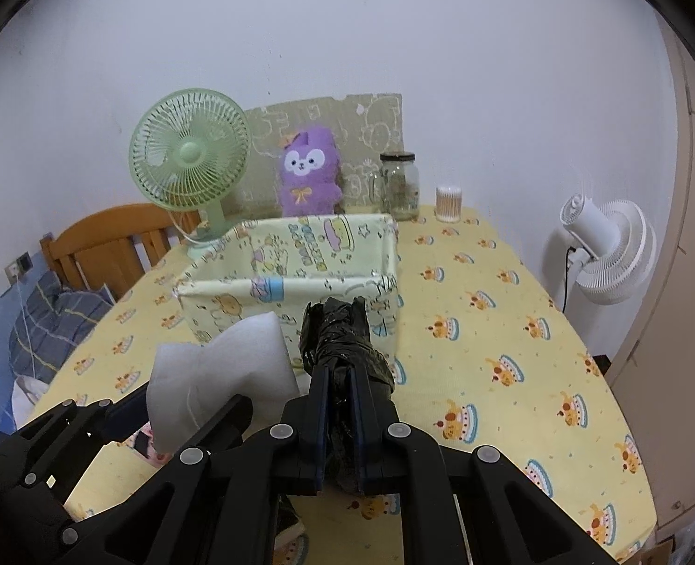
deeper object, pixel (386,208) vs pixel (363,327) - pixel (386,208)
